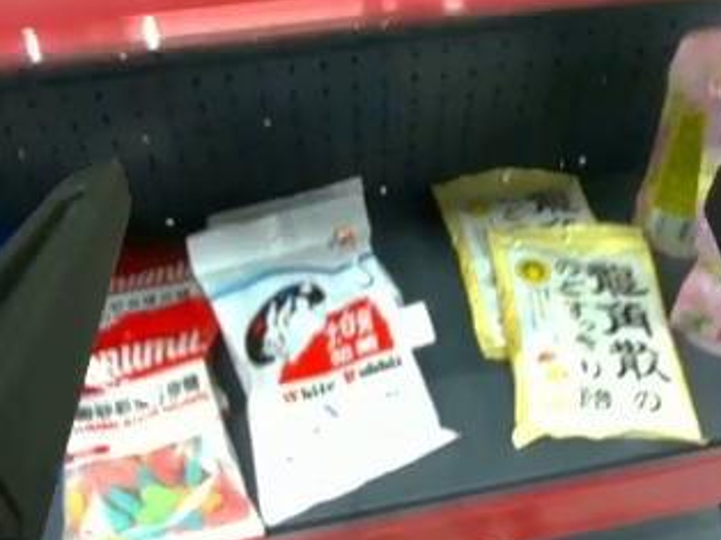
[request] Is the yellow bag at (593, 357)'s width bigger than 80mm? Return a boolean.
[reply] true
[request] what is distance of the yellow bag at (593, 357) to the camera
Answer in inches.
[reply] 21.7
